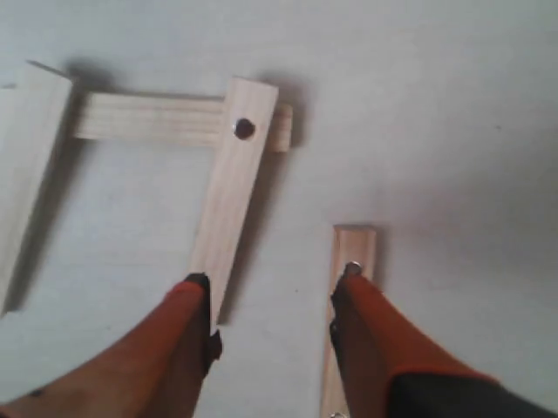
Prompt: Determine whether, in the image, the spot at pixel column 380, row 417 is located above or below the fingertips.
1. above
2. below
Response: 2

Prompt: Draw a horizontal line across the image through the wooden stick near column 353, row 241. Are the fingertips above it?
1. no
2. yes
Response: 1

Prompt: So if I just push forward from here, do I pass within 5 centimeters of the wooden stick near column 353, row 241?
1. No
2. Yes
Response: 2

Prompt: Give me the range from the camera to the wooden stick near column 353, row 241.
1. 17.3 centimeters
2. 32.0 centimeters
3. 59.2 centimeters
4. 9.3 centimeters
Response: 1

